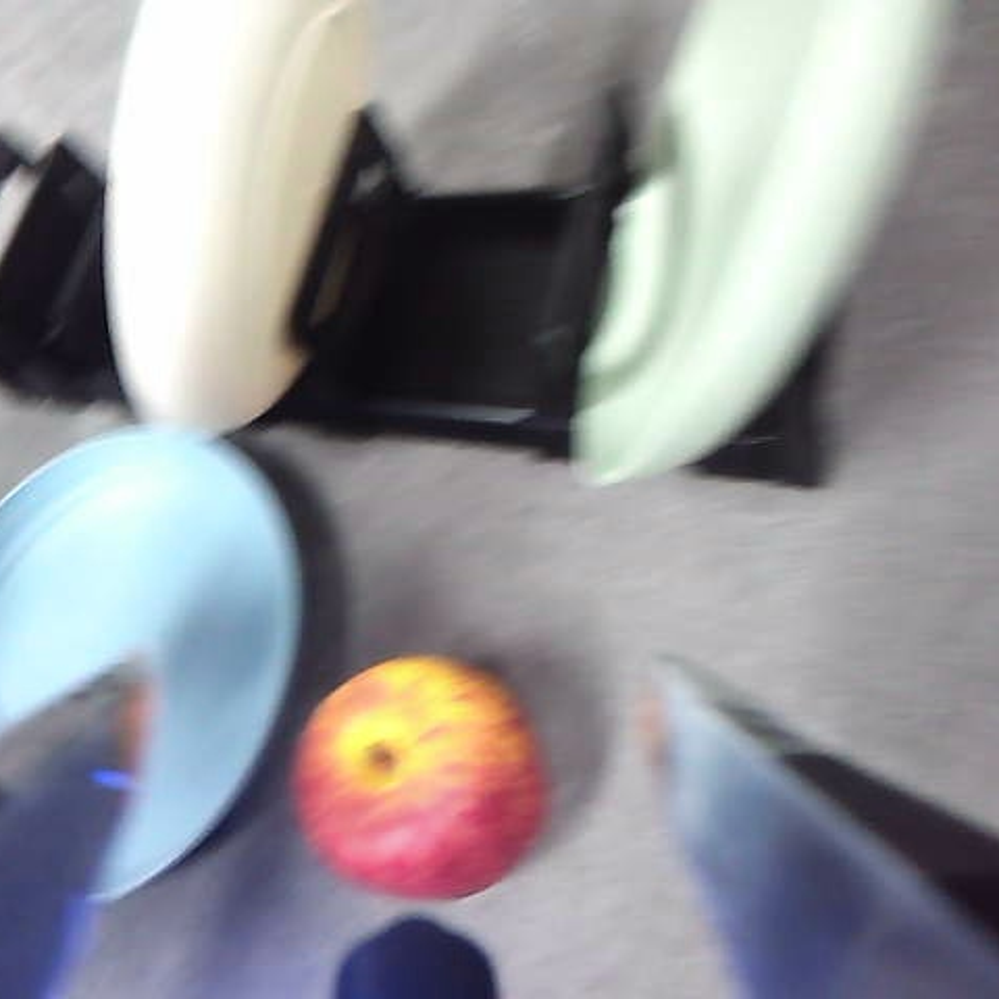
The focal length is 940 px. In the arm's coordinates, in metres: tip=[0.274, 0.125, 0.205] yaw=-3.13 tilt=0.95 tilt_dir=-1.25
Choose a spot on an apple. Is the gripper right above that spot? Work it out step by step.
Apple: at (419, 785)
Going straight down, the gripper lands at: (639, 870)
Error right in the image ≈ -0.049 m
Error up in the image ≈ 0.017 m
Image right, in the arm's axes = (cos(yaw), sin(yaw)) = (cos(-3.13), sin(-3.13)) = (-1.000, -0.012)
Image up, in the arm's axes = (-sin(yaw), cos(yaw)) = (0.012, -1.000)
Move = error right · image right + error up · image up = -0.049 · (-1.000, -0.012) + 0.017 · (0.012, -1.000) = (0.049, -0.016) m
Goal = tip + move = (0.274, 0.125) + (0.049, -0.016) = (0.323, 0.109) m
Length of the move = √(0.049² + (-0.016)²) = 0.052 m
Lined up (within 0.02 m)? 0.052 ≥ 0.02, so no
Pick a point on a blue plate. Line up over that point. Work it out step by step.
Blue plate: at (142, 546)
Going straight down, the gripper lands at: (639, 870)
Error right in the image ≈ -0.204 m
Error up in the image ≈ 0.145 m
Image right, in the arm's axes = (cos(yaw), sin(yaw)) = (cos(-3.13), sin(-3.13)) = (-1.000, -0.012)
Image up, in the arm's axes = (-sin(yaw), cos(yaw)) = (0.012, -1.000)
Move = error right · image right + error up · image up = -0.204 · (-1.000, -0.012) + 0.145 · (0.012, -1.000) = (0.206, -0.143) m
Goal = tip + move = (0.274, 0.125) + (0.206, -0.143) = (0.480, -0.018) m
Length of the move = √(0.206² + (-0.143)²) = 0.251 m
Lined up before moving (within 0.02 m)? 0.251 ≥ 0.02, so no
